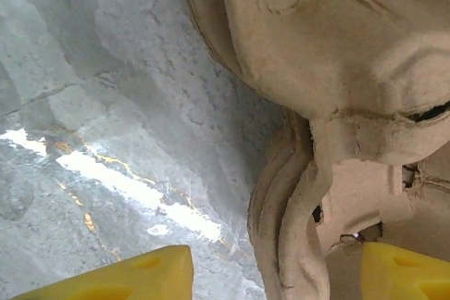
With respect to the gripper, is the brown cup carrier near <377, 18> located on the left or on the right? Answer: Right
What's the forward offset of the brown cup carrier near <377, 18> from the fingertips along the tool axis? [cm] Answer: Approx. 3.7 centimeters
